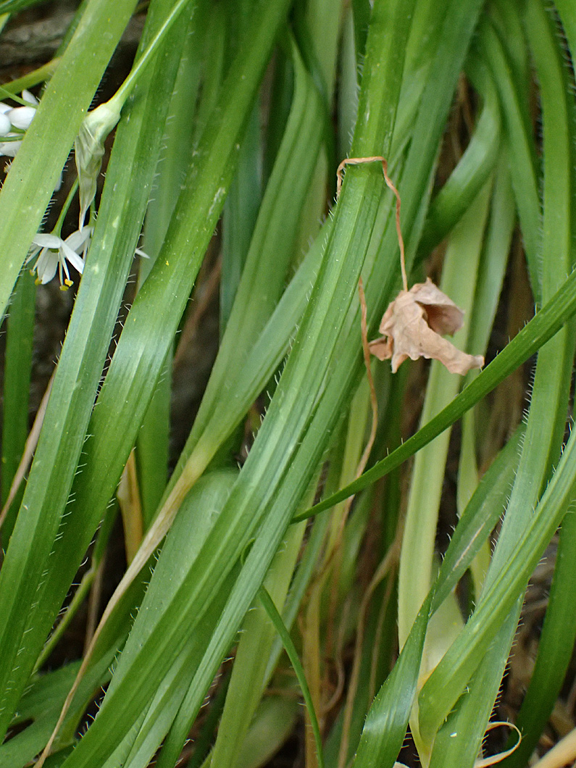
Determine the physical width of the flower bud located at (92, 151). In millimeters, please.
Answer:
Approximately 6 millimeters.
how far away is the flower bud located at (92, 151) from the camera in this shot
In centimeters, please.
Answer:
Around 18.5 centimeters.
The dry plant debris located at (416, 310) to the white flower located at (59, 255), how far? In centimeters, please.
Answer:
Just about 8.6 centimeters.
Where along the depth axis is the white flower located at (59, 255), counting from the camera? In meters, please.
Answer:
It's 0.209 meters away.
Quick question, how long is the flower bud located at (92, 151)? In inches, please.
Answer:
About 1.1 inches, I think.
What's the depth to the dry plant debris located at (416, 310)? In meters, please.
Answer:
It's roughly 0.207 meters from the lens.
